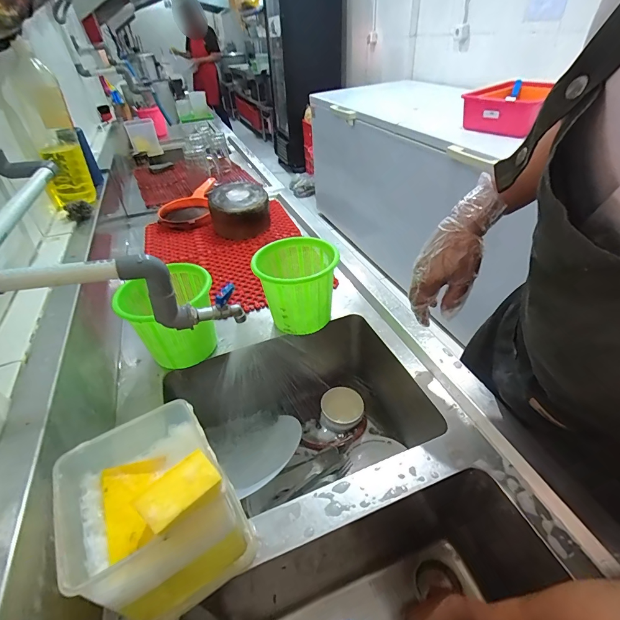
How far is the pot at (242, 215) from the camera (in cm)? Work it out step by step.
Edge pixels: (209, 211), (270, 211)
True span: about 18.6 cm
Span in the image = 270 - 209 = 61 px
Focal length: about 350 px
Depth = focal length * true span / span in the image = 350 * 18.6 / 61 = 106.7 cm
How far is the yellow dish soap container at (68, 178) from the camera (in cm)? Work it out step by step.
Edge pixels: (62, 143), (76, 201)
True span: about 15.0 cm
Span in the image = sqrt((76 - 62)^2 + (201 - 143)^2) = 60 px
Depth = focal length * true span / span in the image = 350 * 15.0 / 60 = 87.5 cm
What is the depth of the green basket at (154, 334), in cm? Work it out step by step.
Edge pixels: (170, 263), (169, 370)
True span: about 19.8 cm
Span in the image = sqrt((170 - 169)^2 + (370 - 263)^2) = 107 px
Depth = focal length * true span / span in the image = 350 * 19.8 / 107 = 64.8 cm
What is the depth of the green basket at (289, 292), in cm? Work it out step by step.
Edge pixels: (295, 236), (295, 335)
True span: about 19.6 cm
Span in the image = 335 - 236 = 99 px
Depth = focal length * true span / span in the image = 350 * 19.6 / 99 = 69.3 cm
